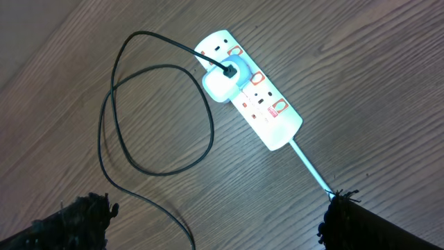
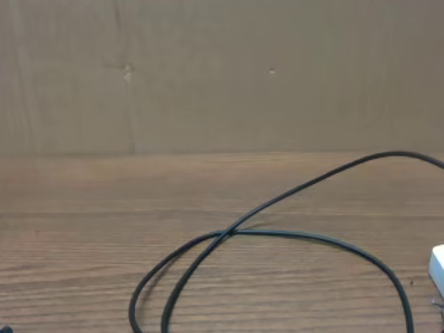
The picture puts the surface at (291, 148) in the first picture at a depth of 35 cm.
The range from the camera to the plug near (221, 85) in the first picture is 32 cm.
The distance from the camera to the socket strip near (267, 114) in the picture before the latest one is 33 cm.
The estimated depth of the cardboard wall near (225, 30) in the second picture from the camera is 57 cm.
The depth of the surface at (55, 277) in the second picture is 40 cm.
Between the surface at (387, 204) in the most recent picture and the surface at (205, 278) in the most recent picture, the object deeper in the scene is the surface at (387, 204) in the most recent picture.
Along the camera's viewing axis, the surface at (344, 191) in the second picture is 52 cm out.
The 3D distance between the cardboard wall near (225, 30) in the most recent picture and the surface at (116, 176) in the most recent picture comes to 23 cm.
